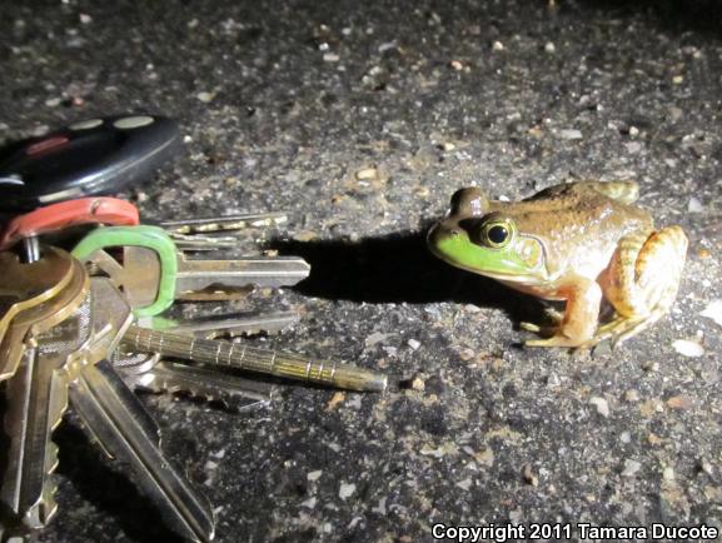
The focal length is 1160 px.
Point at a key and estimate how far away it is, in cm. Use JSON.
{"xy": [252, 360], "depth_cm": 21.0}
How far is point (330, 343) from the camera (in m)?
0.23
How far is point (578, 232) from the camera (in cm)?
22.4
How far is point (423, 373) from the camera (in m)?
0.23
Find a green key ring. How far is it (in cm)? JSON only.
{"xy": [144, 242], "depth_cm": 21.6}
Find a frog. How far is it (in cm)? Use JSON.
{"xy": [569, 255], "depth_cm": 22.3}
